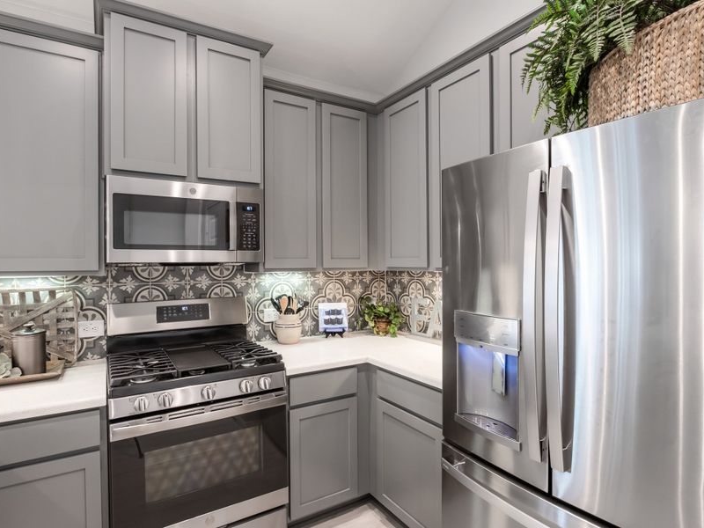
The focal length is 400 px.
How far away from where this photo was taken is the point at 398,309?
2969 mm

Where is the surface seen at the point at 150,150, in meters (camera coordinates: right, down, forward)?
(-0.97, -0.55, 1.87)

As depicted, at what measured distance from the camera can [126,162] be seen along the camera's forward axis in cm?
181

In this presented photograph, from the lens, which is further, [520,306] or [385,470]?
[385,470]

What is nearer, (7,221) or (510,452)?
(510,452)

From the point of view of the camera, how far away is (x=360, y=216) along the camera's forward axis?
2.72 meters

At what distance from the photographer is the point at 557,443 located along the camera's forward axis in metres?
1.13

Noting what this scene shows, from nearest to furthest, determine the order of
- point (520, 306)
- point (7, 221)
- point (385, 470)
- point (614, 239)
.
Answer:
point (614, 239) → point (520, 306) → point (7, 221) → point (385, 470)

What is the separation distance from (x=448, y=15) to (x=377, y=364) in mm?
2117

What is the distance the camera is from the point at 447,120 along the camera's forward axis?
7.18 ft

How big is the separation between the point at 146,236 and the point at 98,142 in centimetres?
50

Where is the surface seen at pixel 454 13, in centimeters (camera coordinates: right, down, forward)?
(60, -149, 242)

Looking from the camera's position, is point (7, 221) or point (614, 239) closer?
point (614, 239)

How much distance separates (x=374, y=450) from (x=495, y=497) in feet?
3.33

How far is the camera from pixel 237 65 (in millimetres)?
2089

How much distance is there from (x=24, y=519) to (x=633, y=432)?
6.51 ft

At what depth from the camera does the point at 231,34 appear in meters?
2.04

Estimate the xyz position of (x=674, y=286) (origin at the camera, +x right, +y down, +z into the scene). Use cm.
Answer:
(72, 5, 95)

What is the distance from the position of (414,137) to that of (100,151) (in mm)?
1696

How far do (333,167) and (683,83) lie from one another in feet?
6.10

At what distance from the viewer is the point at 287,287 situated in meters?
2.68

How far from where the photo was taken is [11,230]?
1.65 metres

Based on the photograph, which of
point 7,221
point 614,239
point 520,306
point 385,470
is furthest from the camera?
point 385,470
